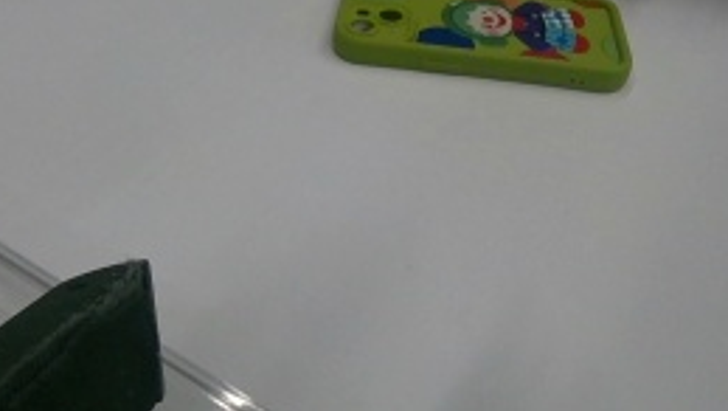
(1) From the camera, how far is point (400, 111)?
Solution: Roughly 286 mm
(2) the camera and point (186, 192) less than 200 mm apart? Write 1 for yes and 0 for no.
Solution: 0
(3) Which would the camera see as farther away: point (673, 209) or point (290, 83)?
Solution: Point (290, 83)
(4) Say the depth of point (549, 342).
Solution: Roughly 206 mm
